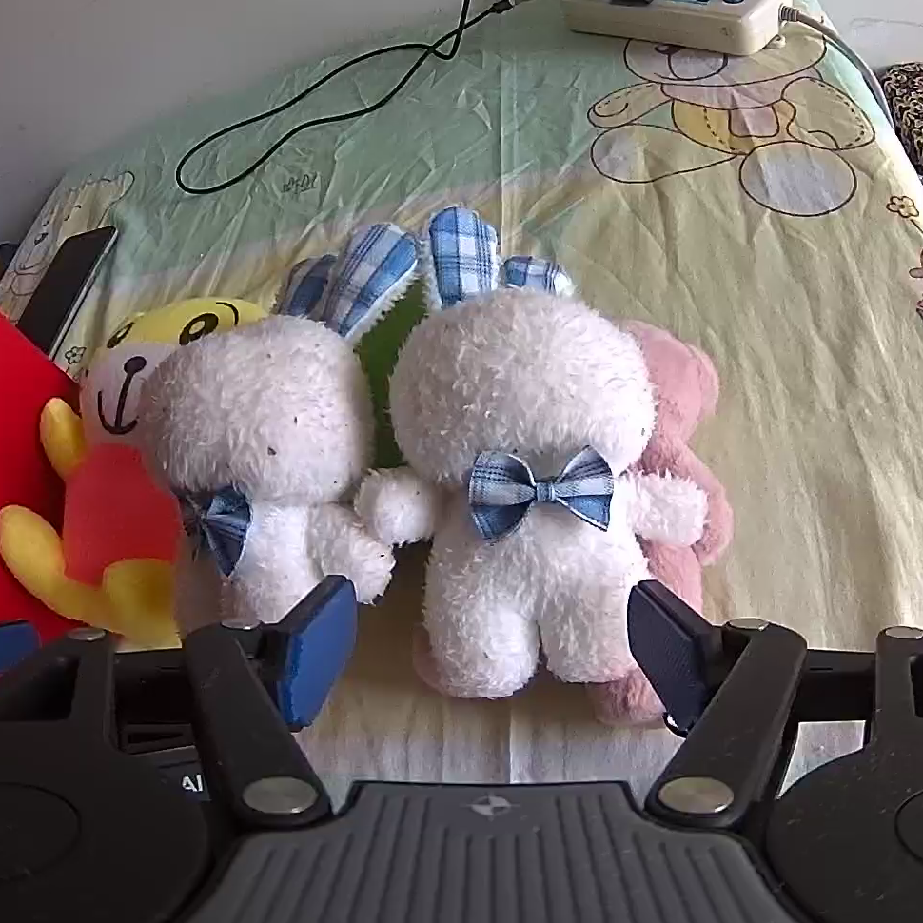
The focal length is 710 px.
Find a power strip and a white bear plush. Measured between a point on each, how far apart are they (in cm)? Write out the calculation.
Power strip: at (730, 19), depth ≈ 39.4 cm
White bear plush: at (519, 397), depth ≈ 19.2 cm
Difference across the image ≈ 29.3 cm
Depth difference = 39.4 - 19.2 = 20.2 cm
Straight-line distance = √(difference across the image² + depth difference²) = √(29.3² + 20.2²) = 35.6 cm
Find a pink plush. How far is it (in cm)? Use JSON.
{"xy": [682, 376], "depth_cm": 26.1}
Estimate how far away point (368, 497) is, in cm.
21.5
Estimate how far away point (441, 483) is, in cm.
21.6
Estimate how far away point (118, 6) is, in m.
0.520
